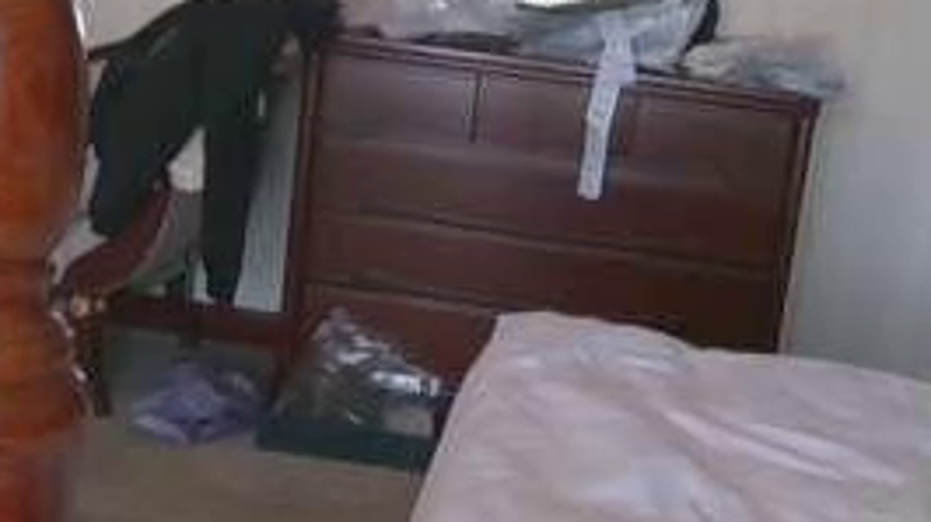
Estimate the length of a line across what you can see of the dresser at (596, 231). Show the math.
Actual span: about 115.4 cm
Edges: (295, 192), (787, 256)
Apparent span = sqrt((787 - 295)^2 + (256 - 192)^2) = 496 px
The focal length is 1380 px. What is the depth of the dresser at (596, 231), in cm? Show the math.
Depth = focal length * actual span / apparent span = 1380 * 115.4 / 496 = 321.1 cm
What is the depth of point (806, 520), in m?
1.208
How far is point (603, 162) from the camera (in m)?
3.123
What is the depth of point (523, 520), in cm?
110.4
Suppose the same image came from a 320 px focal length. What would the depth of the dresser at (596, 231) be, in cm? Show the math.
Depth = focal length * actual span / apparent span = 320 * 115.4 / 496 = 74.5 cm
